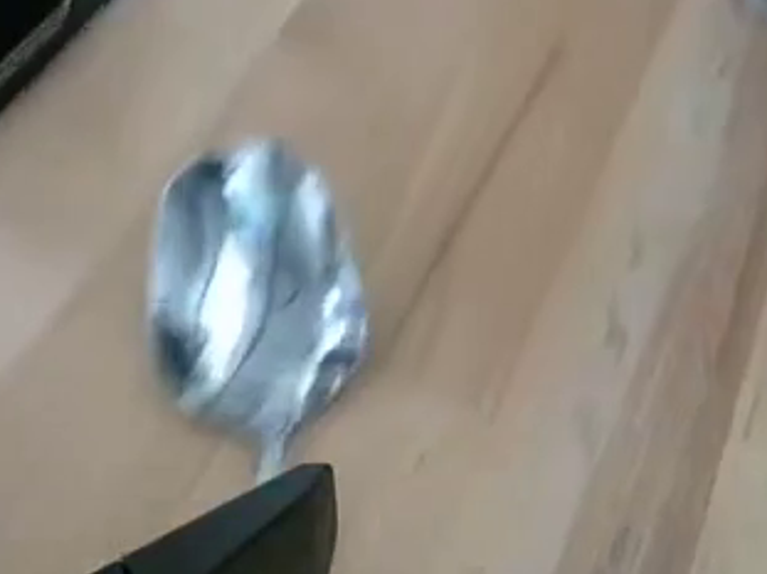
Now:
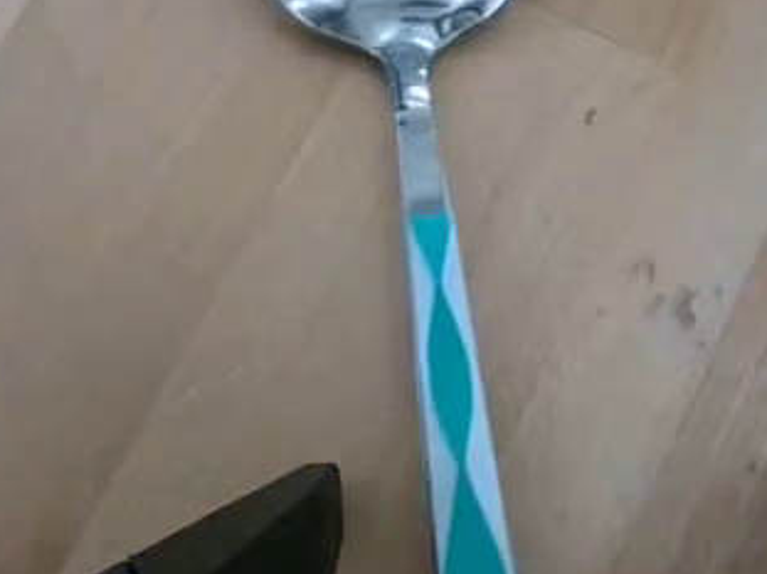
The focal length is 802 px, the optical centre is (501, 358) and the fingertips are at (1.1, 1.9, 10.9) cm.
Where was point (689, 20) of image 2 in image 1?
[498, 379]
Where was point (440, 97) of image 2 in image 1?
[299, 453]
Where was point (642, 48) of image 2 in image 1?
[462, 402]
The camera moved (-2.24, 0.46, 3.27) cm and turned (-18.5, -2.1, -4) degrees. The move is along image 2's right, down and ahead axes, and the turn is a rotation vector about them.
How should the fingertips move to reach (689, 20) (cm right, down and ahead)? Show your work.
Match in image 1: (498, 379)
Lens distortion: small
With the camera's turn undone = (498, 379) rotated by (18.5, 2.1, 4) degrees = (536, 114)
Shift in x = 536 - 689 = -153 px
Pixels from centre = 536 - 501 = 35 px
Depth = (focal length · move right - pixels from centre · move ahead) / shift = (802 · (-2.24) - 35 · 3.27) / (-153) = (-1796.48 - 114.45) / (-153) = -1910.93 / (-153) = 12.5 cm
Right of the camera = (x - centre x) · depth / focal length = (689 - 501) · 12.5 / 802 = 2.9 cm
Down from the camera = (y - centre y) · depth / focal length = (20 - 358) · 12.5 / 802 = -5.3 cm
Offset = (right, down, depth) - fingertips = (2.9, -5.3, 12.5) - (1.1, 1.9, 10.9) = (1.8, -7.2, 1.6) cm
Would the fingertips close on that exact spot? no
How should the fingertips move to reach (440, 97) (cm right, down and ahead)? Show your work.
Match in image 1: (299, 453)
Lens distortion: small
With the camera's turn undone = (299, 453) rotated by (18.5, 2.1, 4) degrees = (330, 178)
Shift in x = 330 - 440 = -110 px
Pixels from centre = 330 - 501 = -171 px
Depth = (focal length · move right - pixels from centre · move ahead) / shift = (802 · (-2.24) - (-171) · 3.27) / (-110) = (-1796.48 - (-559.17)) / (-110) = -1237.31 / (-110) = 11.2 cm
Right of the camera = (x - centre x) · depth / focal length = (440 - 501) · 11.2 / 802 = -0.9 cm
Down from the camera = (y - centre y) · depth / focal length = (97 - 358) · 11.2 / 802 = -3.6 cm
Offset = (right, down, depth) - fingertips = (-0.9, -3.6, 11.2) - (1.1, 1.9, 10.9) = (-2.0, -5.5, 0.3) cm
Would the fingertips close on that exact spot? no
